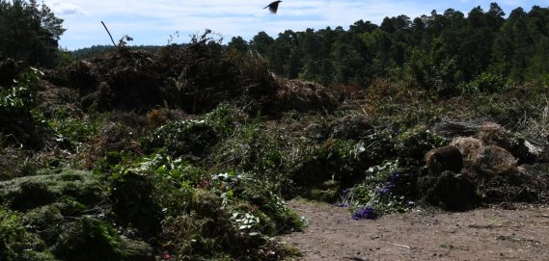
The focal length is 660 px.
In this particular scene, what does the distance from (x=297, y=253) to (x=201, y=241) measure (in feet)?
3.43

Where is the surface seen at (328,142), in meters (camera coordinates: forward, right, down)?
(10.37, 0.85, 0.18)

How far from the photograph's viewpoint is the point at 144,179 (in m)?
6.34

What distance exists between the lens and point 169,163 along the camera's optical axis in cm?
897

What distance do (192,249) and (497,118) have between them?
8328 millimetres

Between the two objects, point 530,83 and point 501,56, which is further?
point 501,56

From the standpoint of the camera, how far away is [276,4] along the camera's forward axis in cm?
1195

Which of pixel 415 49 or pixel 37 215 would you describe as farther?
pixel 415 49

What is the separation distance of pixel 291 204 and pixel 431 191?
195 cm

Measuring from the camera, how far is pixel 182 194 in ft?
21.6

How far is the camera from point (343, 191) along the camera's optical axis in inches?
377

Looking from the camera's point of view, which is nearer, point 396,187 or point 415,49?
point 396,187

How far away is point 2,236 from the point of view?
14.2 ft

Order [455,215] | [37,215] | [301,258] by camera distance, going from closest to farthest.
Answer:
[37,215] < [301,258] < [455,215]

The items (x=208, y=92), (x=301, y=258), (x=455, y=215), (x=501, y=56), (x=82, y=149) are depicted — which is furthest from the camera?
(x=501, y=56)

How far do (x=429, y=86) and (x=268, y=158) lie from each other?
1143cm

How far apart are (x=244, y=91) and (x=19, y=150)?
274 inches

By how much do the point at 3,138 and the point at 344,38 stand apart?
69056 millimetres

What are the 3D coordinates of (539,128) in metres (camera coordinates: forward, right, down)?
(11.70, 4.77, -0.03)

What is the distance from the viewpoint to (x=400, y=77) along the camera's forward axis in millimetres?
25273

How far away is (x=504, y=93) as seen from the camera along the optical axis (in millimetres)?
15584

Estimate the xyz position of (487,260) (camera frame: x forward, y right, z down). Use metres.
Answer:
(6.11, 1.99, 1.21)

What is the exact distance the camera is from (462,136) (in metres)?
10.7
